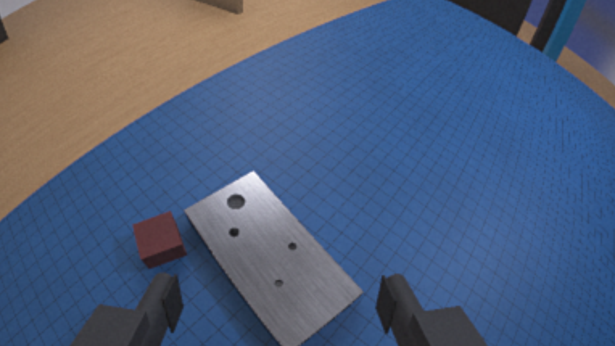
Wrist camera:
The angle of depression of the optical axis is 51°.
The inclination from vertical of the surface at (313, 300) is 90°.
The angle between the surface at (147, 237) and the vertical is 90°.
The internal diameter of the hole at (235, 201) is 0.013 m.
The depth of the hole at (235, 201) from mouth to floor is 0.007 m.
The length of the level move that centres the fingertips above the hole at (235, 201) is 0.082 m.
